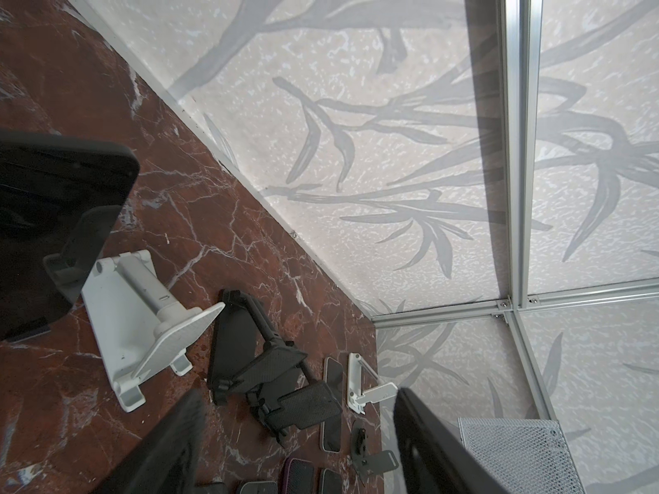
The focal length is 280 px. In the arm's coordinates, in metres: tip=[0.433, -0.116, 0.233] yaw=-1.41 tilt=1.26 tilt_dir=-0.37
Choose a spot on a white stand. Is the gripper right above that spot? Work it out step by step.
White stand: at (137, 297)
Going straight down, the gripper lands at: (31, 411)
Error right in the image ≈ 0.038 m
Error up in the image ≈ 0.084 m
Image right, in the arm's axes = (cos(yaw), sin(yaw)) = (cos(-1.41), sin(-1.41)) = (0.160, -0.987)
Image up, in the arm's axes = (-sin(yaw), cos(yaw)) = (0.987, 0.160)
Move = error right × image right + error up × image up = 0.038 × (0.160, -0.987) + 0.084 × (0.987, 0.160) = (0.089, -0.024) m
Goal = tip + move = (0.433, -0.116) + (0.089, -0.024) = (0.522, -0.140) m
Length of the move = √(0.089² + (-0.024)²) = 0.092 m
Lined up (within 0.02 m)? 0.092 ≥ 0.02, so no
